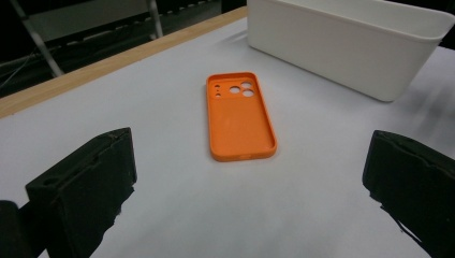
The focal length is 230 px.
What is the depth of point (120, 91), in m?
0.347
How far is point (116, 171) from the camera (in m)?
0.074
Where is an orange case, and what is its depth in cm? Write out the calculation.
Position in the image: (241, 134)
Opposite edges: (209, 119), (267, 114)
Apparent size = sqrt((267 - 209)^2 + (119 - 114)^2) = 58 px
Physical size ≈ 7.6 cm
Distance from the camera = focal length * physical size / apparent size = 230 * 7.6 / 58 = 30.1 cm
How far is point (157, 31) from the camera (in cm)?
177.5
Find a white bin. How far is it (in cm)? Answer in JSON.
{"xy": [364, 42], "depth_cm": 28.8}
